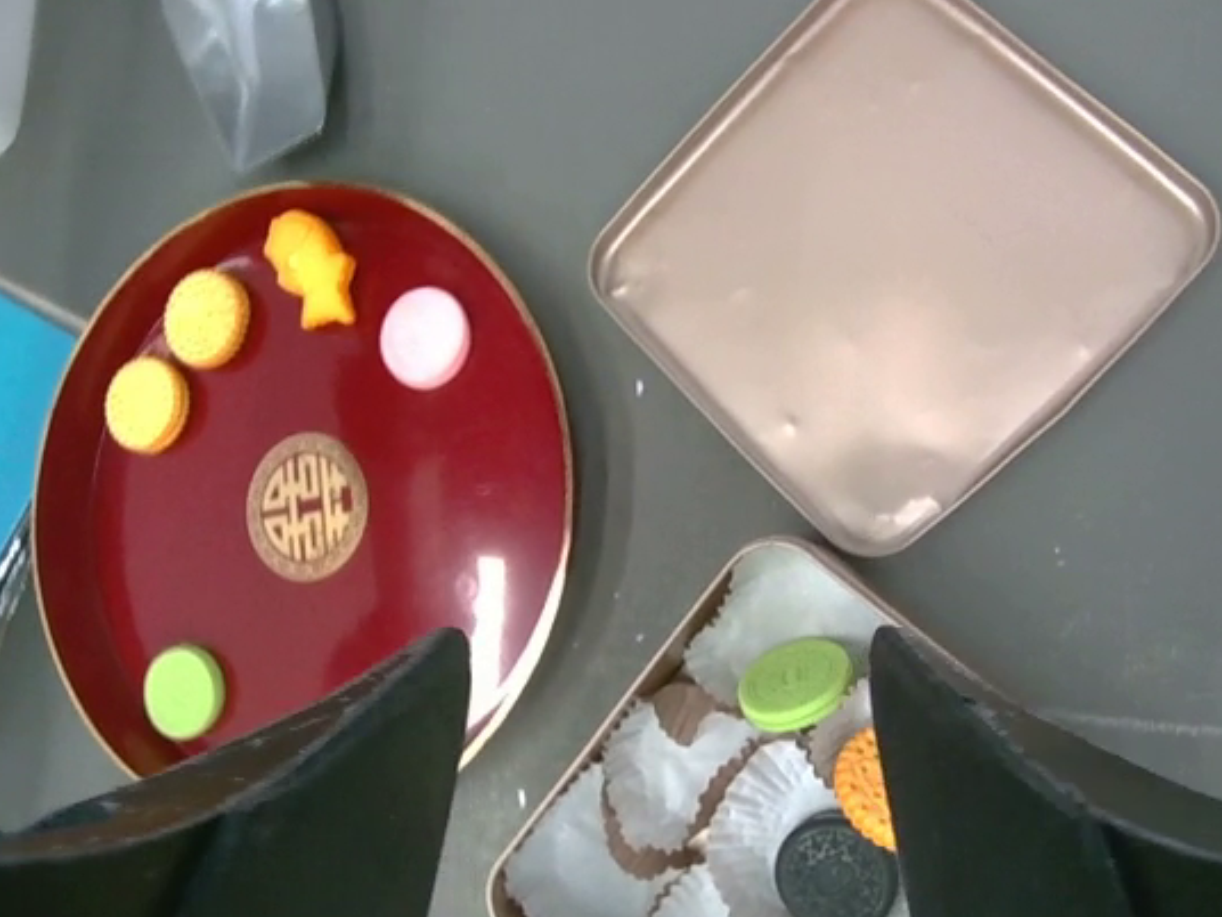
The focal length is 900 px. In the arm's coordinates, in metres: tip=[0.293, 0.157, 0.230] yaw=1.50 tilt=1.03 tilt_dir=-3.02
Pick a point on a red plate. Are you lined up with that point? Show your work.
Red plate: at (450, 518)
Spot straight below the gripper: (832, 641)
Gap right in the picture ≈ -0.174 m
Gap up in the picture ≈ 0.054 m
Picture right, in the arm's axes = (cos(yaw), sin(yaw)) = (cos(1.50), sin(1.50)) = (0.071, 0.997)
Picture up, in the arm's axes = (-sin(yaw), cos(yaw)) = (-0.997, 0.071)
Move = gap right * picture right + gap up * picture up = -0.174 * (0.071, 0.997) + 0.054 * (-0.997, 0.071) = (-0.066, -0.170) m
Goal = tip + move = (0.293, 0.157) + (-0.066, -0.170) = (0.227, -0.013) m
Length of the move = sqrt((-0.066)^2 + (-0.170)^2) = 0.182 m
Lined up (within 0.02 m)? 0.182 >= 0.02, so no
